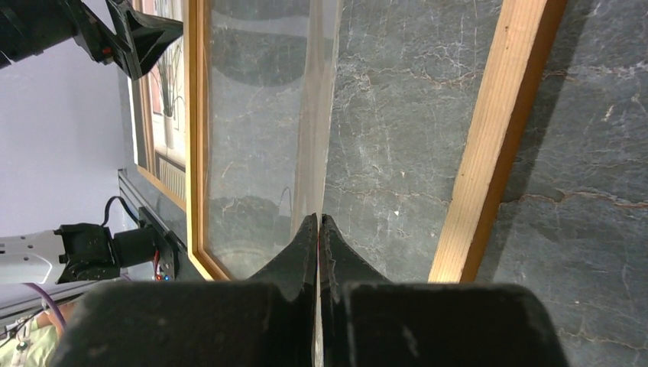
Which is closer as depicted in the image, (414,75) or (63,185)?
(414,75)

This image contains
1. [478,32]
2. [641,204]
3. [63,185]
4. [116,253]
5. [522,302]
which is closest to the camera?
[522,302]

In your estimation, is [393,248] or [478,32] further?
[393,248]

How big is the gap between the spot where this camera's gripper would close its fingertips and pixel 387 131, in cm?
7.5

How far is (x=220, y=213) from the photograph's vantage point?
38.4 centimetres

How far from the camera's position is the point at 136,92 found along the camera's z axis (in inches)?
22.66

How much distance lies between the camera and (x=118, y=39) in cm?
30.2

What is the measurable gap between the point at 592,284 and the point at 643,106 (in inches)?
2.69

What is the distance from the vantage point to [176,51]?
0.409m

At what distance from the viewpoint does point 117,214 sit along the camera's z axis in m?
0.832

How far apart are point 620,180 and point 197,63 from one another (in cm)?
36.4

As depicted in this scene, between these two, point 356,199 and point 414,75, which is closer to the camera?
point 414,75

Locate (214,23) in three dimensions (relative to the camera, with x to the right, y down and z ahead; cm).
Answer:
(-10.8, -16.2, 33.0)

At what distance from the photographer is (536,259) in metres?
0.143

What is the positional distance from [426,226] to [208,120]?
0.282 m

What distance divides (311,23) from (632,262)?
0.211 metres

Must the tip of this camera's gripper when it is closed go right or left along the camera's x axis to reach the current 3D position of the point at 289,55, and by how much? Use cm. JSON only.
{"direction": "left", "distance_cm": 2.3}

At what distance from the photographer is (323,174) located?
0.238 meters

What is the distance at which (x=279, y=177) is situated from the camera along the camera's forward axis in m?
0.282

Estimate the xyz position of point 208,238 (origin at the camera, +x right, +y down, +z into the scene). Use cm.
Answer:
(-14.5, 6.8, 42.0)

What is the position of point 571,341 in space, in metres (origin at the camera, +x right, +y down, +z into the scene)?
(0.105, 0.066, 0.138)

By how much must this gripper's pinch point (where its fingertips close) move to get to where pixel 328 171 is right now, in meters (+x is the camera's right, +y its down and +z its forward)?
(0.006, -0.026, 0.085)

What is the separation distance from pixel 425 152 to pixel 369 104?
0.155 ft

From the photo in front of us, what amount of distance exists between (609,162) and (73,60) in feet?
2.882

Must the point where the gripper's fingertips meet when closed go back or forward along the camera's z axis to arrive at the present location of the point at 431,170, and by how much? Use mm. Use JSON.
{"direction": "forward", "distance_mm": 26}

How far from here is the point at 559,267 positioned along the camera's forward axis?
13.7cm

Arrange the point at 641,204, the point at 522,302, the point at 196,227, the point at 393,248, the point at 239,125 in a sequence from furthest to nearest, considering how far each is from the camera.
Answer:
the point at 196,227 → the point at 239,125 → the point at 393,248 → the point at 641,204 → the point at 522,302
